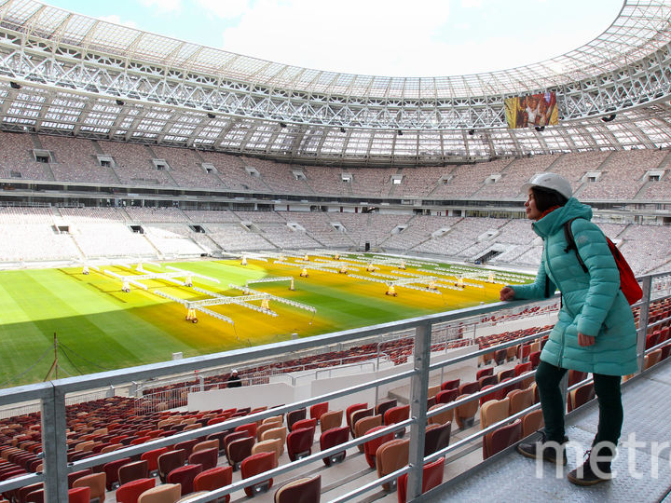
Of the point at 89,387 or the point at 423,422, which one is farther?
the point at 423,422

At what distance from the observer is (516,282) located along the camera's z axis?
3415 cm

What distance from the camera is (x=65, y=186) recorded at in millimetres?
51828

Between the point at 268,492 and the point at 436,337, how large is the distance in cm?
1279

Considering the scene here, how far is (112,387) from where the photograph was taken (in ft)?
44.1

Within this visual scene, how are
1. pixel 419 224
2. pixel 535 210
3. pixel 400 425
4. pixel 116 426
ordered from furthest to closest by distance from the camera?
pixel 419 224, pixel 116 426, pixel 535 210, pixel 400 425

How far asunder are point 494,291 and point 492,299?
148 inches

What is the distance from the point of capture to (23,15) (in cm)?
3253

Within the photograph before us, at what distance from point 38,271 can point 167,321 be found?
65.1ft

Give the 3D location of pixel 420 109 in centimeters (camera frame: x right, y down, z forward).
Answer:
(881, -1467, 5054)

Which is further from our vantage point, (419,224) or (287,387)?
(419,224)

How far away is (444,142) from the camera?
6596cm

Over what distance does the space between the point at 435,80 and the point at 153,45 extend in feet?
82.0

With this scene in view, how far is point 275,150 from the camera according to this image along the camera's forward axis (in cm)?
6961

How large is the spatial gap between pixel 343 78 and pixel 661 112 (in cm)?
2912

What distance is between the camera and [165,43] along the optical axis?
3744 centimetres

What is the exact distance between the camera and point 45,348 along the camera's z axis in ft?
59.8

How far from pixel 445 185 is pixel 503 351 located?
58882 millimetres

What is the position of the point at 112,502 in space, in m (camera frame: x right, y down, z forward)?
(-1.99, 2.23, 4.36)

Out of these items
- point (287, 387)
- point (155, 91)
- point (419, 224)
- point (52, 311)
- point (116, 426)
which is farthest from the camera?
point (419, 224)

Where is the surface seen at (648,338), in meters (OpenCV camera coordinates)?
(3.99, 1.11, 6.26)

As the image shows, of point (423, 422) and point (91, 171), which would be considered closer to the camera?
point (423, 422)

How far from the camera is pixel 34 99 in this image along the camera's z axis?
1797 inches
